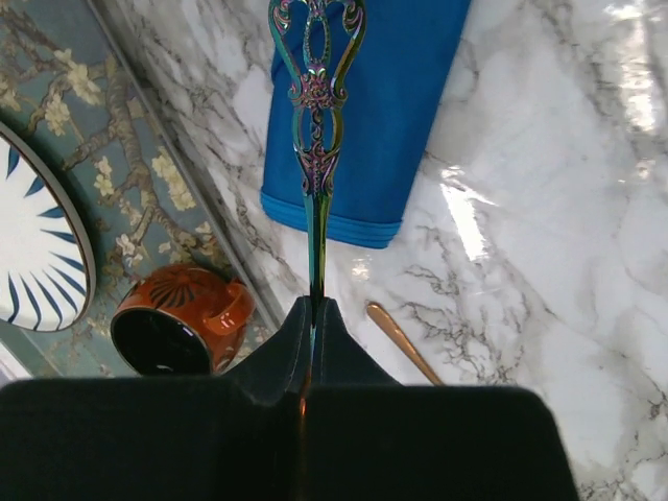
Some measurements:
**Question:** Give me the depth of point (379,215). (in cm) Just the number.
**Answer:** 21.3

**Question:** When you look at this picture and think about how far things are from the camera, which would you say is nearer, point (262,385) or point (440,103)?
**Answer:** point (262,385)

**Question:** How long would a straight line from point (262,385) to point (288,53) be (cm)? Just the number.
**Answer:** 9.5

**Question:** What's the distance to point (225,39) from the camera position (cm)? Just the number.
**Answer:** 21.6

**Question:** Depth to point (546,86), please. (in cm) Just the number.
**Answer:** 18.7

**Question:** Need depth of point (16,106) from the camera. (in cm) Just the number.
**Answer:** 26.5

